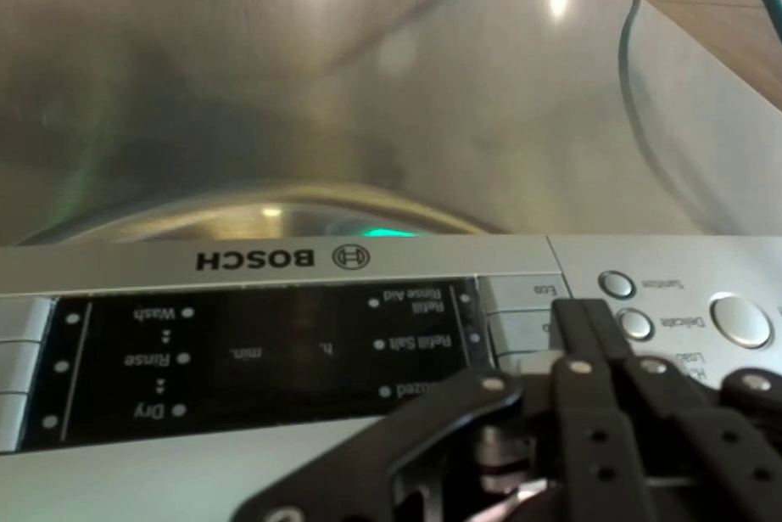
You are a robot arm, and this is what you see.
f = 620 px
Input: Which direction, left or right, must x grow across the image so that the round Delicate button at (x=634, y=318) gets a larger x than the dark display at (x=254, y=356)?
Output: right
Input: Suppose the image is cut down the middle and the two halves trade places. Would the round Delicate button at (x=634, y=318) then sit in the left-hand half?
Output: yes
